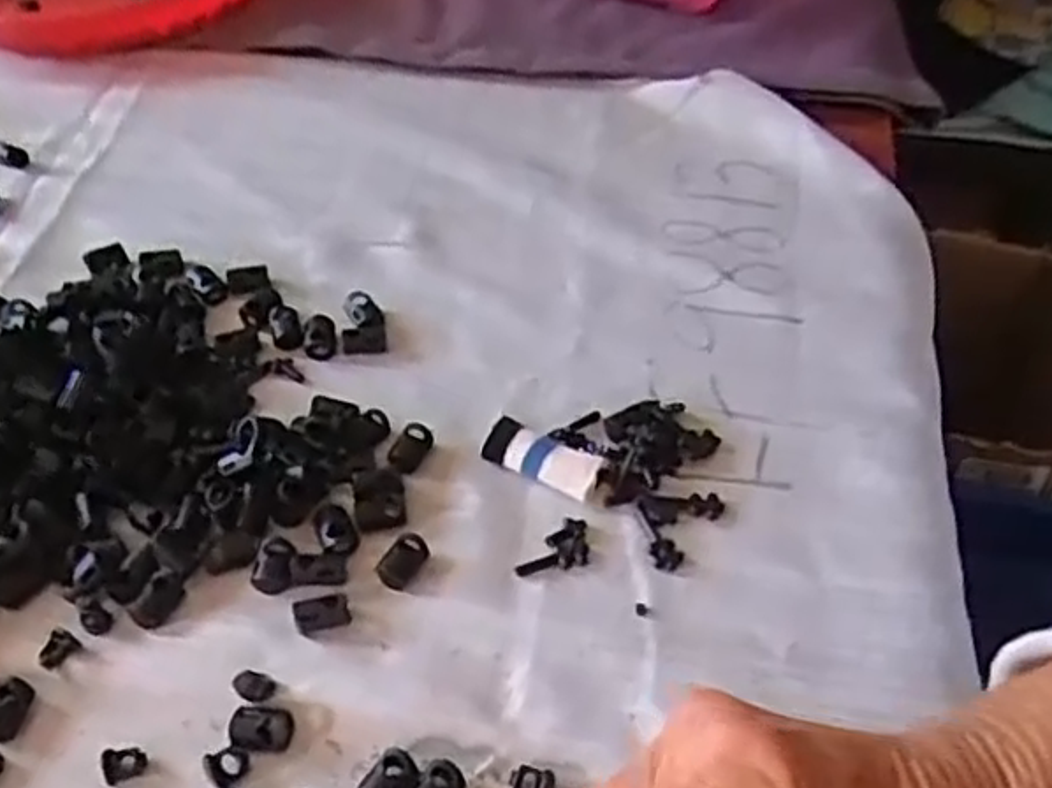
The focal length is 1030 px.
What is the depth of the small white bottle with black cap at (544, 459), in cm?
40.9
